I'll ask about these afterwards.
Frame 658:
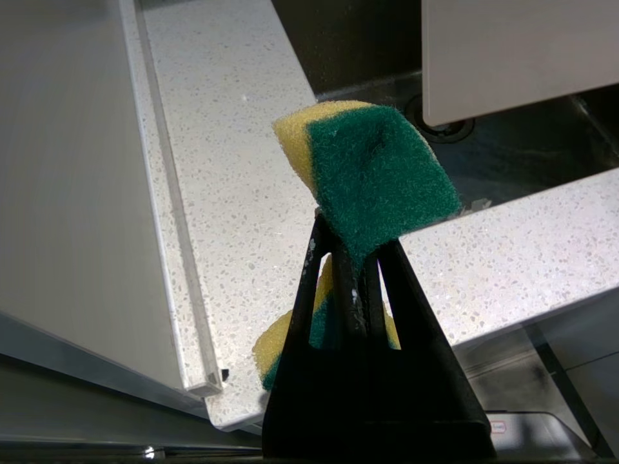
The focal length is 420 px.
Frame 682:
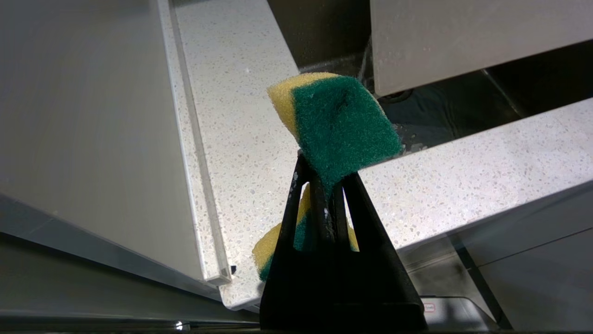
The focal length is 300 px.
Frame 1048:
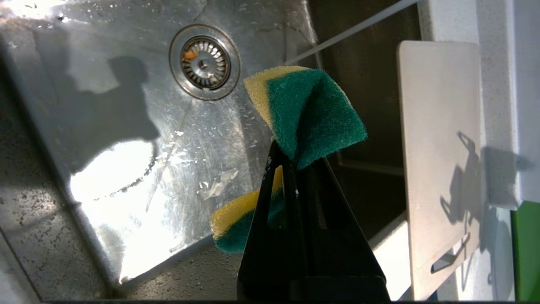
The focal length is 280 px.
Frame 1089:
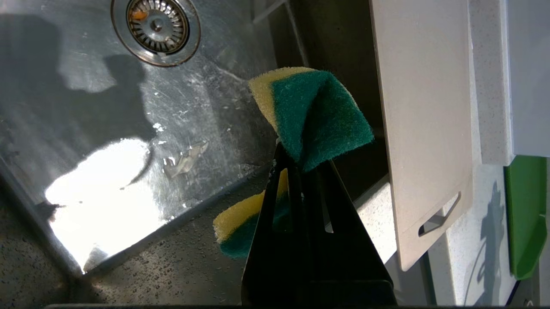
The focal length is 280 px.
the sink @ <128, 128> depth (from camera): 37.6cm.
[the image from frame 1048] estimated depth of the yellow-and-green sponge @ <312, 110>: 11.2cm.
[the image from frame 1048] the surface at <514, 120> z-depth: 45.7cm.
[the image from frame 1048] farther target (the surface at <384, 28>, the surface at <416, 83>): The surface at <384, 28>.
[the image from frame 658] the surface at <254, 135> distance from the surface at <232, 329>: 16.2cm.
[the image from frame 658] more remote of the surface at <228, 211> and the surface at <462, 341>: The surface at <228, 211>.
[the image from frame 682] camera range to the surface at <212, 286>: 24.0cm.
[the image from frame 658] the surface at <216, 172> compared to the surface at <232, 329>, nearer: The surface at <232, 329>.
